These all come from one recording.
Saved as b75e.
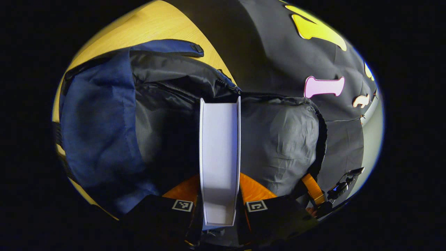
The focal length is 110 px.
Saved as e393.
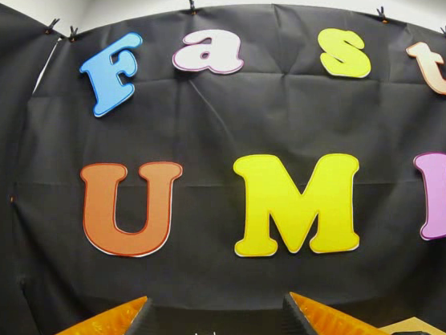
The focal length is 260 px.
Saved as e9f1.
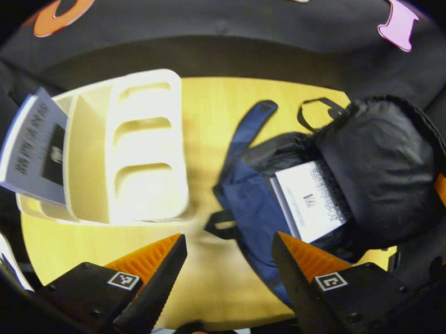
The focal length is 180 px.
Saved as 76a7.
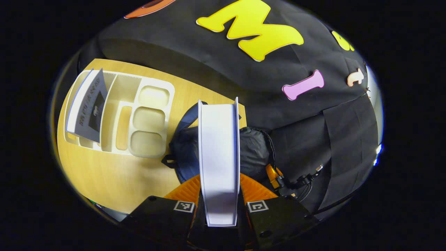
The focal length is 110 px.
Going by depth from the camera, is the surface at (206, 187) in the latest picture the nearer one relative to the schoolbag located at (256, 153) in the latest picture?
Yes
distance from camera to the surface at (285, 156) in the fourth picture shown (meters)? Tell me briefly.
0.850 m from the camera.
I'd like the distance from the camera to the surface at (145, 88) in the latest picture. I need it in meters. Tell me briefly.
About 0.209 m.
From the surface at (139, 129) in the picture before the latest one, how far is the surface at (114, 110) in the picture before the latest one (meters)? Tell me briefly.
~0.053 m
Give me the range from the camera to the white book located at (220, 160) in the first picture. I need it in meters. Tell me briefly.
Approximately 0.091 m.
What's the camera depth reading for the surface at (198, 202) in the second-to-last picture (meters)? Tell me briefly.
Looks like 0.345 m.
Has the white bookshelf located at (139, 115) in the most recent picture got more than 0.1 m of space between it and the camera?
Yes
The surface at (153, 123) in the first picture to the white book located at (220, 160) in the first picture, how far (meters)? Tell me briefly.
Approximately 0.090 m.
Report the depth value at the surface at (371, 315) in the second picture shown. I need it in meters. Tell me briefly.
0.516 m, roughly.
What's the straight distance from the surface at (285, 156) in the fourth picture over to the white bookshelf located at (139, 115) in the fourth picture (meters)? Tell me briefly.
approx 1.056 m
